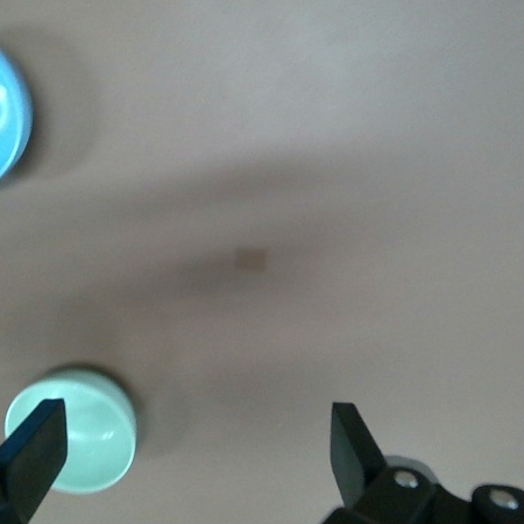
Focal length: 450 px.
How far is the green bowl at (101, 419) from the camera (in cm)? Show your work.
Physical size ≈ 12.8 cm
Edges: (37, 382), (121, 477)
Size in pixels = √((121 − 37)² + (477 − 382)²) = 127 px
Depth = focal length × physical size / size in pixels = 450 × 12.8 / 127 = 45.4 cm
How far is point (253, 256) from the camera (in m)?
0.441
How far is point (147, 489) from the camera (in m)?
0.532
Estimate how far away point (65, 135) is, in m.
0.421
